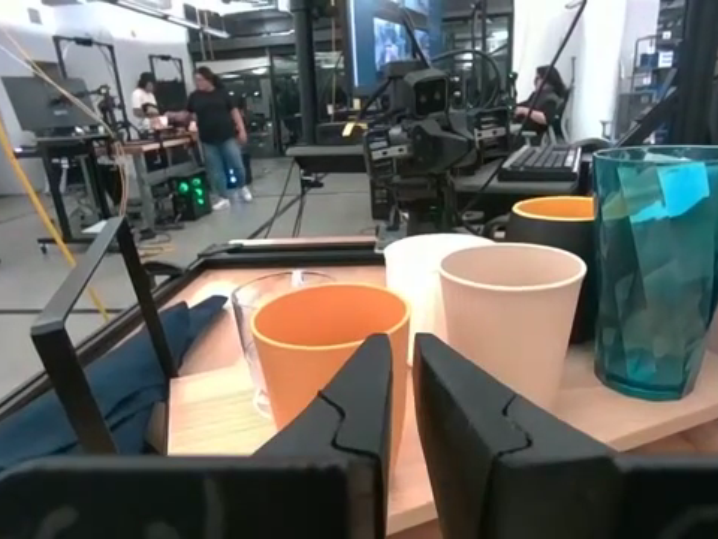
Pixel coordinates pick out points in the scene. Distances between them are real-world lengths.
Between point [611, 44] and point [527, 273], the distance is 5523 mm.
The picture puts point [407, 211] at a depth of 755 mm.
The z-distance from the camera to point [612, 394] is 335 mm.
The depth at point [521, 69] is 5069 mm.
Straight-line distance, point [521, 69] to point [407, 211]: 5026 mm.
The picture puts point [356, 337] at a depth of 268 mm.
